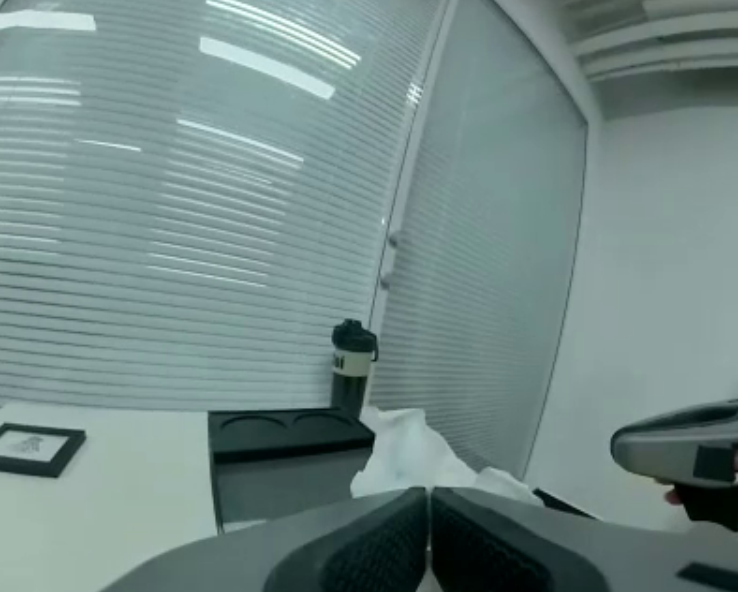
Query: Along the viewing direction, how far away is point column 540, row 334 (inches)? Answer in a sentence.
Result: Point column 540, row 334 sits 42.5 in from the camera.
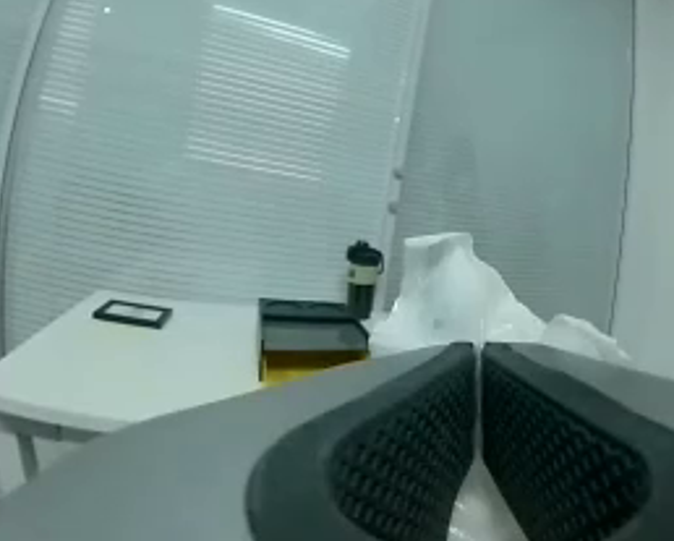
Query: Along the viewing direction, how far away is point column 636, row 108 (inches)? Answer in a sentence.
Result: Point column 636, row 108 sits 49.9 in from the camera.
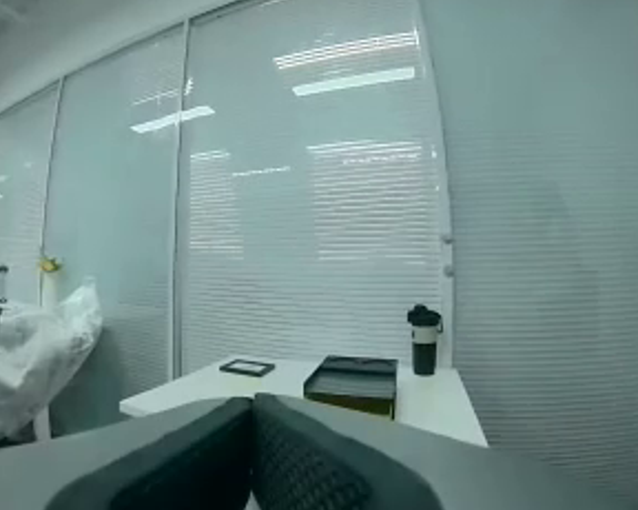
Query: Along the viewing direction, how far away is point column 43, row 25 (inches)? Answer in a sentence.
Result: Point column 43, row 25 sits 72.6 in from the camera.
